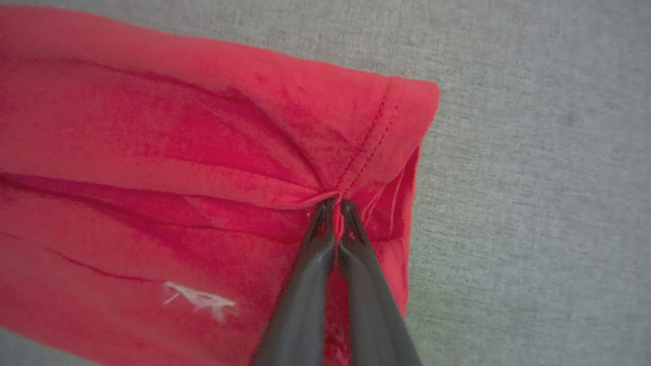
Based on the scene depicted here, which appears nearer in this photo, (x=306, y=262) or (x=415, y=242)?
(x=306, y=262)

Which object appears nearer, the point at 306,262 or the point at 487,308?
the point at 306,262

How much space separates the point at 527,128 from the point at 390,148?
0.06 meters

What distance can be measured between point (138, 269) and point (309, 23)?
120 mm

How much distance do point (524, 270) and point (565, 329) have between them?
0.099ft

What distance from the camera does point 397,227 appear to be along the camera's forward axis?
95 millimetres

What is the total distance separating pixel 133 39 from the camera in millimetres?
92

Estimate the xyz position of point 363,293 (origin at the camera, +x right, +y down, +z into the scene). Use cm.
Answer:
(1.0, 2.9, 6.6)

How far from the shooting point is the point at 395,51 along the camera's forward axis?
0.10 meters

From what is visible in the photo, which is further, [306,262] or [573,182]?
[573,182]

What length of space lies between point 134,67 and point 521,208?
0.533 feet

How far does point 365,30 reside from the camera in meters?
0.10

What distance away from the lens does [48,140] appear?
99mm

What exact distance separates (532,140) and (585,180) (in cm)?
2.8

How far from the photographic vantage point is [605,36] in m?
0.10

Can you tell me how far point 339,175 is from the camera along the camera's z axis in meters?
0.10

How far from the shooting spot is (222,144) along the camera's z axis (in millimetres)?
99

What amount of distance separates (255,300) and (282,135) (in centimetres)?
6.4

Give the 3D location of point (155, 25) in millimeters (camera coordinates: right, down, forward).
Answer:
(-74, -68, 105)

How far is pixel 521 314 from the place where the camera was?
0.321 ft

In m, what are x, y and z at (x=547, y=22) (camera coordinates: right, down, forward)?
(0.095, -0.069, 0.104)
